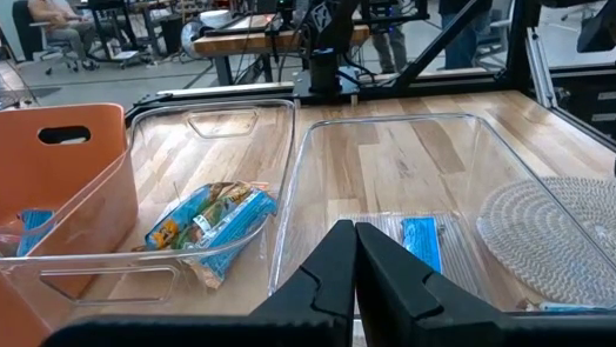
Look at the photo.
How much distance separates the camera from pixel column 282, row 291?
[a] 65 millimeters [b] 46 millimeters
a
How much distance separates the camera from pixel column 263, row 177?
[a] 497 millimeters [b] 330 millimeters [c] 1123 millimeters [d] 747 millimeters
a
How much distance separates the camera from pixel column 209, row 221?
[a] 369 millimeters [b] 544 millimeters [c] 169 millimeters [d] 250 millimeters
a
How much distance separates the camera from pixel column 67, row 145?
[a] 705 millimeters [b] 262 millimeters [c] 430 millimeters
c
